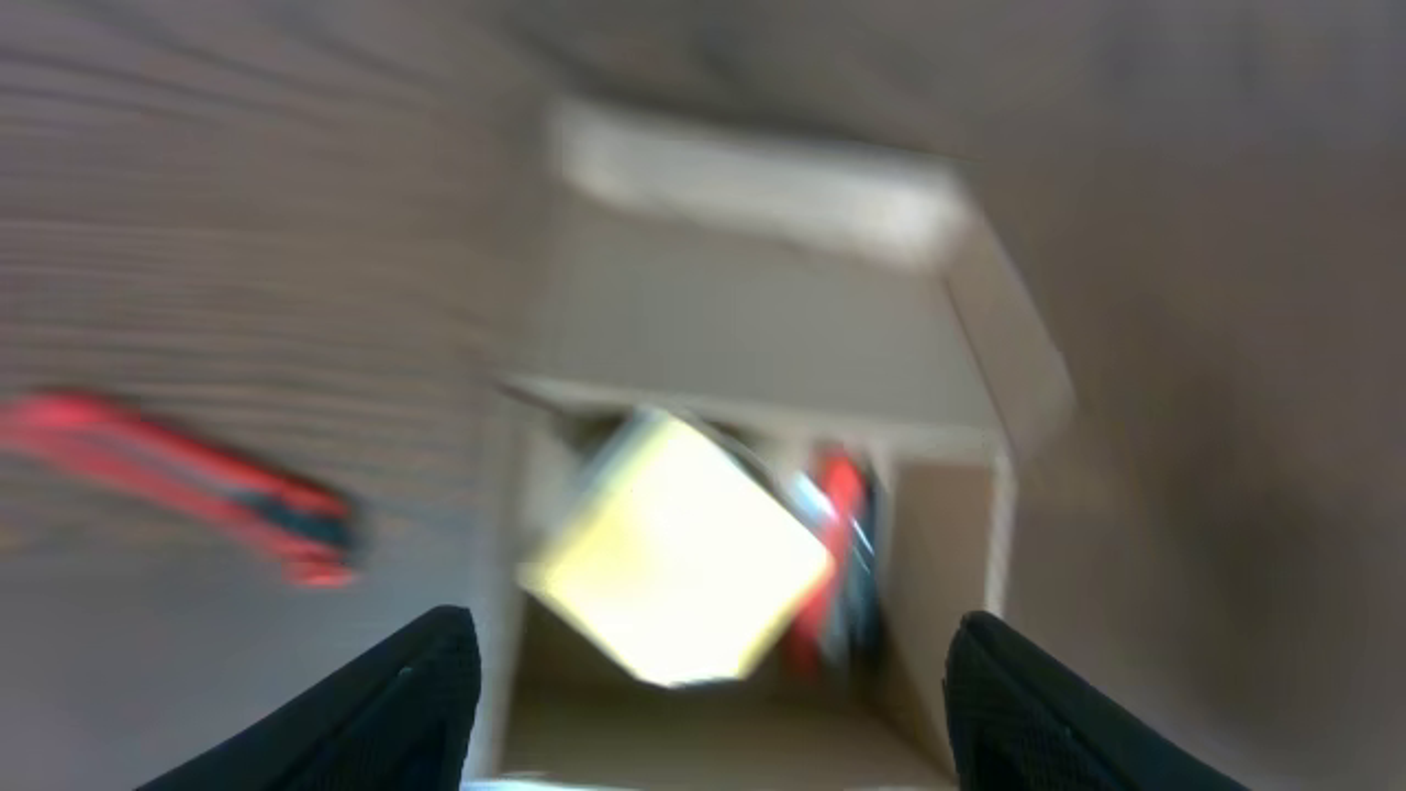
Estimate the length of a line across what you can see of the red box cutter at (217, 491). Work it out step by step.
Actual size: about 15.3 cm
Endpoints: (24, 399), (347, 553)
Apparent size = sqrt((347 - 24)^2 + (553 - 399)^2) = 358 px
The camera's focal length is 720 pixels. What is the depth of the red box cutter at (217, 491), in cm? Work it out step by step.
Distance = focal length * actual size / apparent size = 720 * 15.3 / 358 = 30.8 cm
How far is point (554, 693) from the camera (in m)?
0.324
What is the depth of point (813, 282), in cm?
33.8
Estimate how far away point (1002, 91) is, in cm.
40.1
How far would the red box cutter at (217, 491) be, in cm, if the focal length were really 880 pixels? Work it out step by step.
Distance = focal length * actual size / apparent size = 880 * 15.3 / 358 = 37.6 cm
